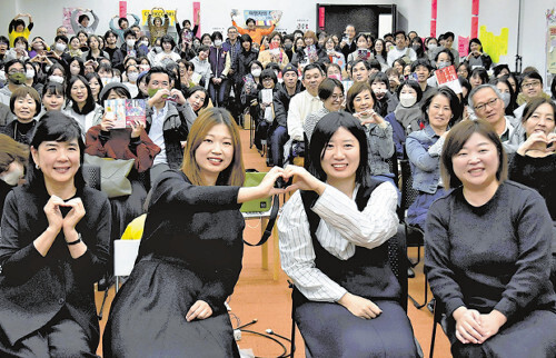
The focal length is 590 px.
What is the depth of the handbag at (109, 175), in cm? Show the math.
Edges: (84, 164), (133, 164)
True span ≈ 31.9 cm
Span in pixels = 133 − 84 = 49 px
Distance from the camera = focal length × true span / span in pixels = 590 × 31.9 / 49 = 384.1 cm
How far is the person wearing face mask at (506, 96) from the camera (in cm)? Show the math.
Edges: (493, 79), (513, 114)
True span ≈ 39.2 cm
Span in pixels = √((513 − 493)² + (114 − 79)²) = 40 px
Distance from the camera = focal length × true span / span in pixels = 590 × 39.2 / 40 = 578.2 cm
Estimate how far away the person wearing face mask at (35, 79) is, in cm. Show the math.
Edges: (26, 61), (40, 94)
True span ≈ 43.9 cm
Span in pixels = √((40 − 26)² + (94 − 61)²) = 36 px
Distance from the camera = focal length × true span / span in pixels = 590 × 43.9 / 36 = 719.5 cm
